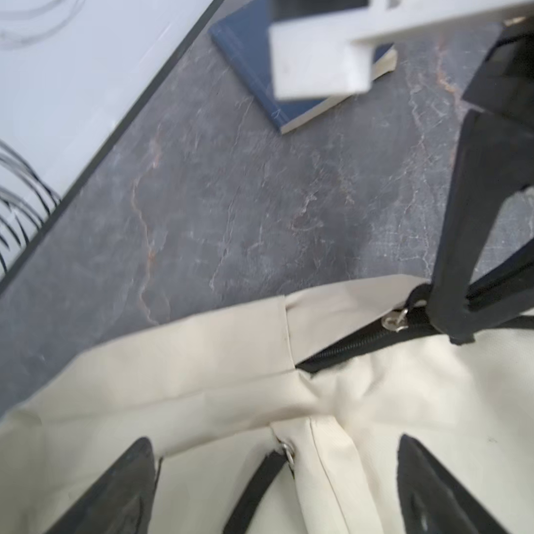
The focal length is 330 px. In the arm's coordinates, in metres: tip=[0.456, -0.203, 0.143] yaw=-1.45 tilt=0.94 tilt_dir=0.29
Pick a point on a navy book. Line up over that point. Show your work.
Navy book: at (239, 33)
Where the gripper would land: (316, 443)
Gap right in the image ~ -0.068 m
Gap up in the image ~ 0.386 m
Image right, in the arm's axes = (cos(yaw), sin(yaw)) = (cos(-1.45), sin(-1.45)) = (0.121, -0.993)
Image up, in the arm's axes = (-sin(yaw), cos(yaw)) = (0.993, 0.121)
Move = gap right * image right + gap up * image up = -0.068 * (0.121, -0.993) + 0.386 * (0.993, 0.121) = (0.375, 0.114) m
Goal = tip + move = (0.456, -0.203) + (0.375, 0.114) = (0.831, -0.089) m
Distance to move = sqrt(0.375**2 + 0.114**2) = 0.392 m
Already lined up (within 0.02 m)? 0.392 >= 0.02, so no
